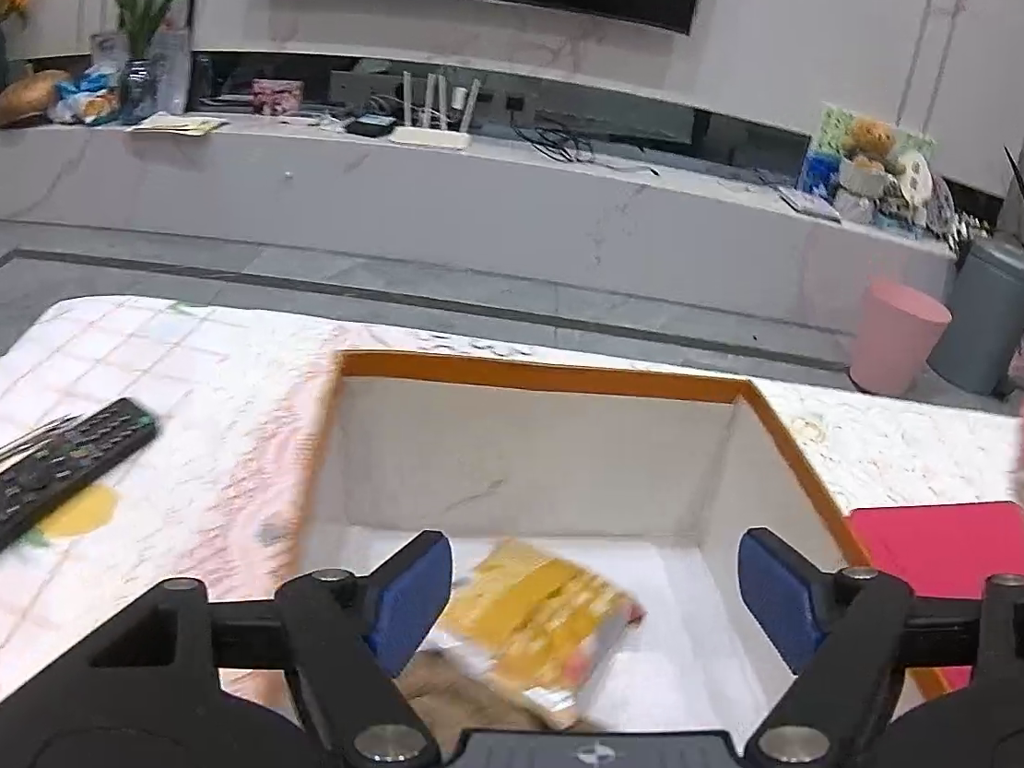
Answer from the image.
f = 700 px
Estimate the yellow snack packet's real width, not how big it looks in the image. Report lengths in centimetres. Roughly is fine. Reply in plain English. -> Around 7 cm across.
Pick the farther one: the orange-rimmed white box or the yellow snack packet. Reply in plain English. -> The orange-rimmed white box is further.
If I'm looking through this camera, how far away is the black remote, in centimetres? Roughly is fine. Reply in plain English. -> It's about 29 cm away.
